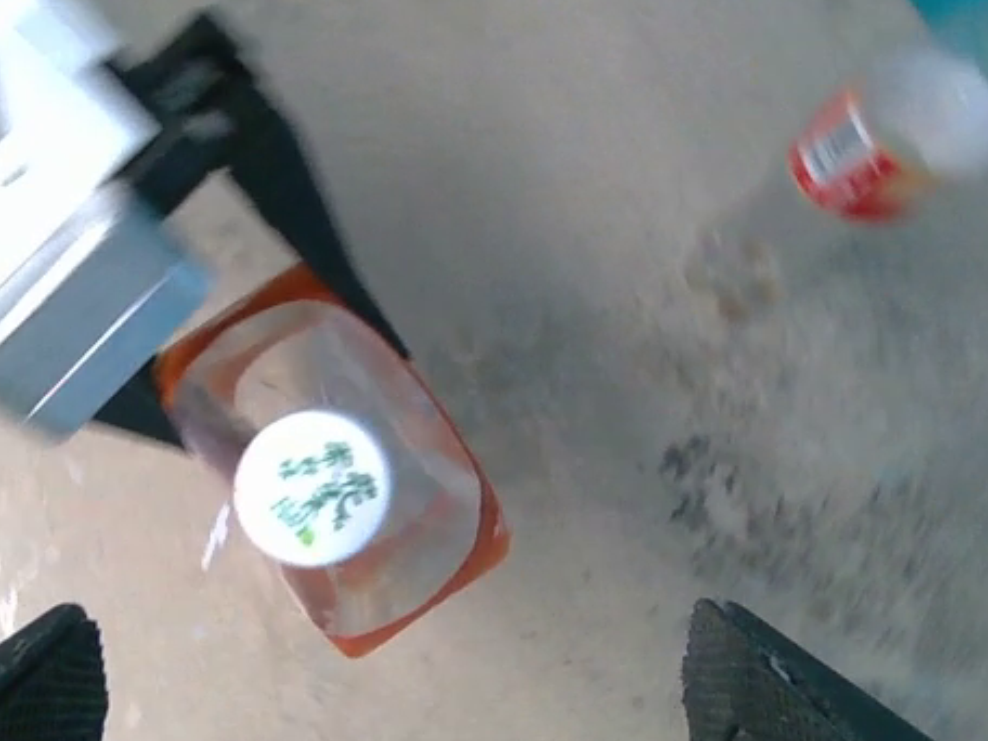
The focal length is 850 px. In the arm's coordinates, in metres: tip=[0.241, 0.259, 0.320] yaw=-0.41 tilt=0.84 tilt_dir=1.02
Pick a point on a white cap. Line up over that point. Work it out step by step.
White cap: pixel (310, 488)
Spot straight below the gripper: (295, 656)
Gap right in the picture: about -0.008 m
Gap up in the picture: about 0.028 m
Picture right, in the arm's axes = (cos(yaw), sin(yaw)) = (cos(-0.41), sin(-0.41)) = (0.917, -0.399)
Picture up, in the arm's axes = (-sin(yaw), cos(yaw)) = (0.399, 0.917)
Move = gap right * picture right + gap up * picture up = -0.008 * (0.917, -0.399) + 0.028 * (0.399, 0.917) = (0.004, 0.029) m
Goal = tip + move = (0.241, 0.259) + (0.004, 0.029) = (0.245, 0.288) m
Distance to move = sqrt(0.004^2 + 0.029^2) = 0.029 m
Lined up to begin with (within 0.02 m)? 0.029 >= 0.02, so no
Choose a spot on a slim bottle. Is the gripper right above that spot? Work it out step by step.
Slim bottle: pixel (867, 144)
Spot straight below the gripper: (295, 656)
Gap right in the picture: about 0.212 m
Gap up in the picture: about 0.189 m
Picture right, in the arm's axes = (cos(yaw), sin(yaw)) = (cos(-0.41), sin(-0.41)) = (0.917, -0.399)
Picture up, in the arm's axes = (-sin(yaw), cos(yaw)) = (0.399, 0.917)
Move = gap right * picture right + gap up * picture up = 0.212 * (0.917, -0.399) + 0.189 * (0.399, 0.917) = (0.270, 0.089) m
Goal = tip + move = (0.241, 0.259) + (0.270, 0.089) = (0.511, 0.348) m
Distance to move = sqrt(0.270^2 + 0.089^2) = 0.284 m
Lined up (within 0.02 m)? 0.284 >= 0.02, so no
